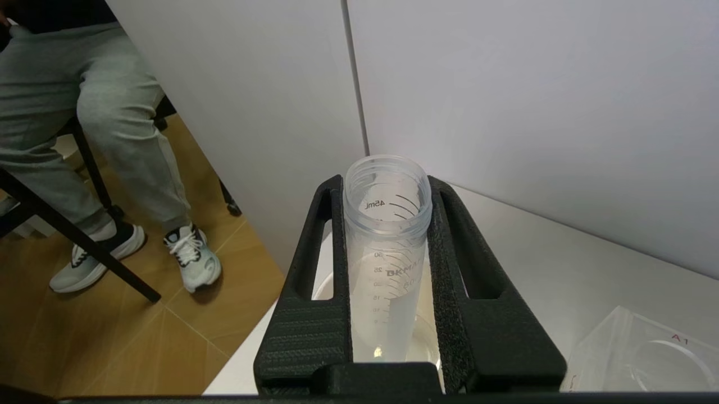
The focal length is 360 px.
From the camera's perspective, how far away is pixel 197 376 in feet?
3.328

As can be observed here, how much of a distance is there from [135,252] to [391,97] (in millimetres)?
1355

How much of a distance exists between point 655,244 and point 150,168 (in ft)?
3.563

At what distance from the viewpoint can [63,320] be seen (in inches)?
47.35

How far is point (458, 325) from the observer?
7.6cm

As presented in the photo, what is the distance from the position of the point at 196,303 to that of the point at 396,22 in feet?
3.765

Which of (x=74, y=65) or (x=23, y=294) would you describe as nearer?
(x=74, y=65)

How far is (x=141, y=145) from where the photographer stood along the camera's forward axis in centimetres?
95.3

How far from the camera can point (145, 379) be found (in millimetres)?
1033

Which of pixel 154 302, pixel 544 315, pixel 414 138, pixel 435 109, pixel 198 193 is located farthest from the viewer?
pixel 198 193

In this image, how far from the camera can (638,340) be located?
7.07 inches

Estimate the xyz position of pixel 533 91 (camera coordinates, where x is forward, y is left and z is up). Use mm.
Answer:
(238, -117, 71)

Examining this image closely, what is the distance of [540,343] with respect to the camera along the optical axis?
0.223 feet

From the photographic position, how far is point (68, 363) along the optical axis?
1101 mm

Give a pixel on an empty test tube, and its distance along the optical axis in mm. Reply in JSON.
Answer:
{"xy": [386, 247], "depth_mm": 117}

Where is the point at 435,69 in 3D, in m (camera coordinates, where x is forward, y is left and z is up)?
(0.269, -0.059, 0.096)

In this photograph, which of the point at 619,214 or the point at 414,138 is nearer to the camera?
the point at 619,214

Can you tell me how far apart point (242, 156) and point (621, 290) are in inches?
21.82
